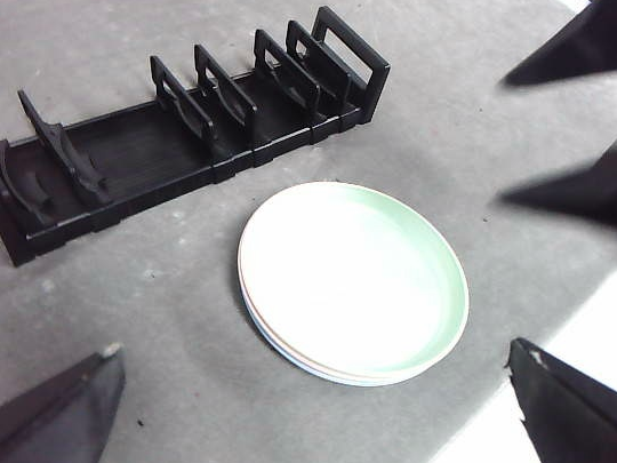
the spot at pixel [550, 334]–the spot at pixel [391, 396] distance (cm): 18.0
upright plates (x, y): Can't see any upright plates
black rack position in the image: [173, 128]
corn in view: No
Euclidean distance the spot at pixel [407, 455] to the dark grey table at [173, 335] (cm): 20.6
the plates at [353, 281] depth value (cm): 47.8
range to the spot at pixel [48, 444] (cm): 9.4
